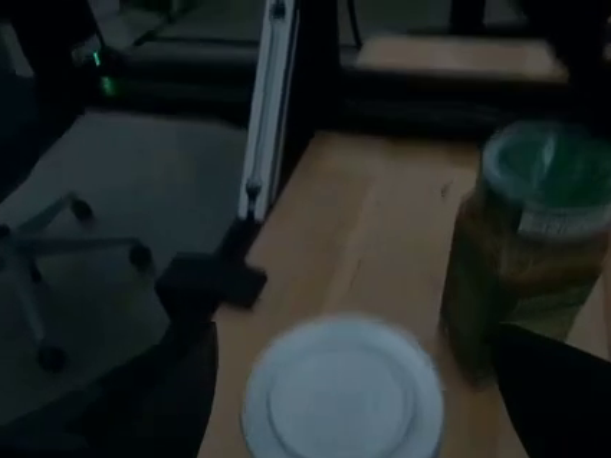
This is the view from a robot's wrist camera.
If you tore the picture into two strips with a vertical tear separating the white-lidded jar @ <344, 414> from the green-lidded jar @ <531, 236>, which strip would the green-lidded jar @ <531, 236> be on, the right or left strip?
(A) left
(B) right
(B) right
If the picture were rotated 90 degrees to the left, would the green-lidded jar @ <531, 236> sit above or below the white-lidded jar @ <344, 414>?
(A) below
(B) above
(B) above
If pixel rows were numbered from the bottom of the photo upward, which of the green-lidded jar @ <531, 236> or the white-lidded jar @ <344, 414> would sit on a higher-numbered row?
(A) the white-lidded jar
(B) the green-lidded jar
(B) the green-lidded jar
Which wording, farther from or closer to, turns 'the green-lidded jar @ <531, 236> is ___ the lens than the white-lidded jar @ <344, 414>' into an incorrect statement?
(A) closer to
(B) farther from
(A) closer to
Suppose a sound pulse were emitted from the camera. Which would it hit later, the green-lidded jar @ <531, 236> or the white-lidded jar @ <344, 414>?
(A) the white-lidded jar
(B) the green-lidded jar
(B) the green-lidded jar
